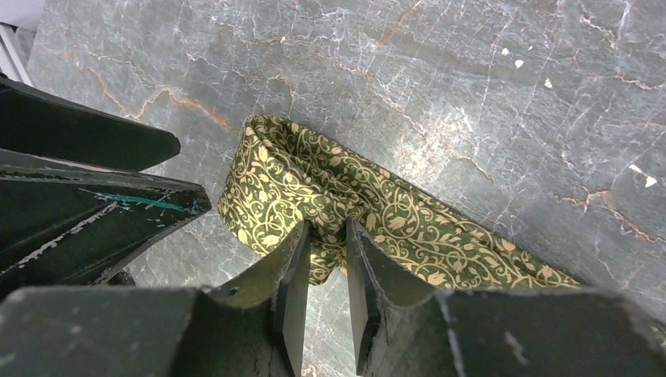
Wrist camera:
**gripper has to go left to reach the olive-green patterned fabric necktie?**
yes

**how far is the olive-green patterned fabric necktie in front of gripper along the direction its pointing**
Along the gripper's pointing direction, the olive-green patterned fabric necktie lies ahead of the fingertips by 14 mm.

